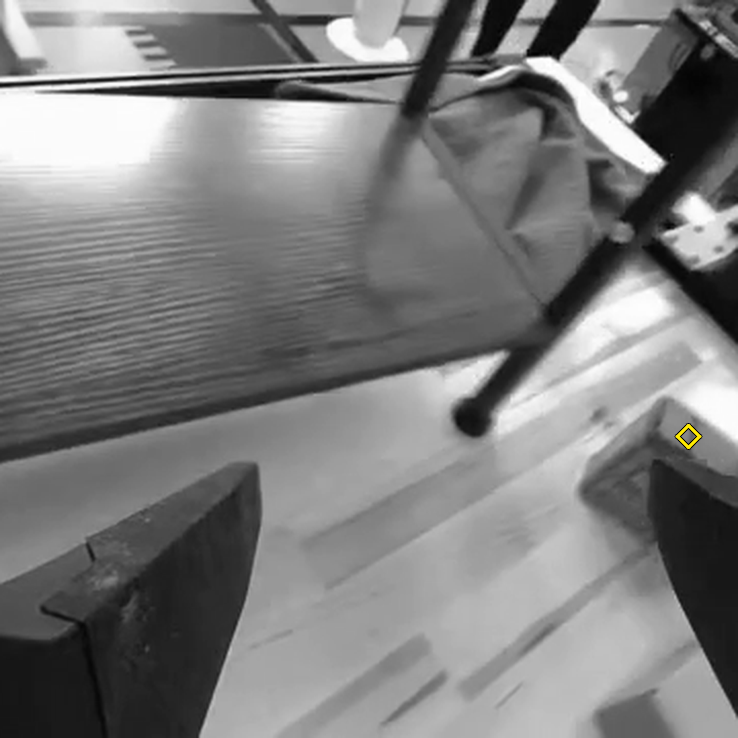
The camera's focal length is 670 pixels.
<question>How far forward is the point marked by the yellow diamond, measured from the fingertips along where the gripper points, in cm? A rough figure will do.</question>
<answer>27cm</answer>
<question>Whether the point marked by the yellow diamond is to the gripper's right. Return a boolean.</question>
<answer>True</answer>
